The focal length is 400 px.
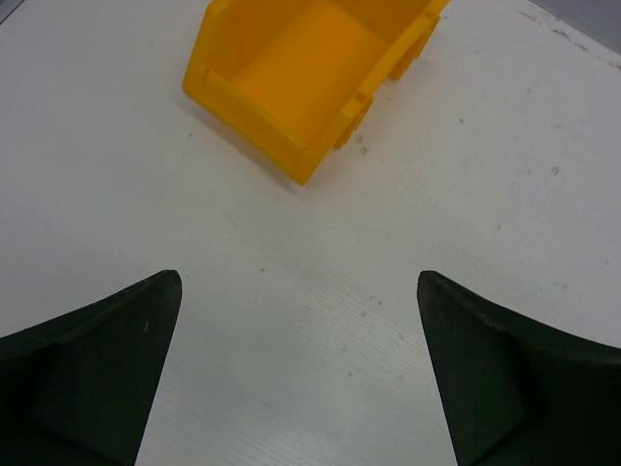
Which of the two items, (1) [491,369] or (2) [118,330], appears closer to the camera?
(1) [491,369]

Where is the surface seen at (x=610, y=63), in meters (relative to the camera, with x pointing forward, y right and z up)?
(0.391, 0.304, 0.172)

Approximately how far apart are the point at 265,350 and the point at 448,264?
0.162 metres

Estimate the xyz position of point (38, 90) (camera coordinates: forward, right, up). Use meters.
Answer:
(0.311, -0.214, 0.113)

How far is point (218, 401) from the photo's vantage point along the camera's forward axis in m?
0.277

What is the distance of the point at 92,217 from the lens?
0.964 ft

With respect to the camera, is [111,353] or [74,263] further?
[74,263]

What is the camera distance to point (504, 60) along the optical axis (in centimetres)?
37.6

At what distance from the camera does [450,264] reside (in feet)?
1.057

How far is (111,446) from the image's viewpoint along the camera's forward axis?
0.335 ft

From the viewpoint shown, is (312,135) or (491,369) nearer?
(491,369)

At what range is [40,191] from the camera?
0.294 meters

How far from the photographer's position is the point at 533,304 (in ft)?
1.062

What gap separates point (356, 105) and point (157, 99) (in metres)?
0.170

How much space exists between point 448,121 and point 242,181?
19.2 centimetres

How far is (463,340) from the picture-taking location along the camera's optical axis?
10.3cm

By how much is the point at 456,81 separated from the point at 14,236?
38.6 cm

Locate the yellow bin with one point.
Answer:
(311, 68)
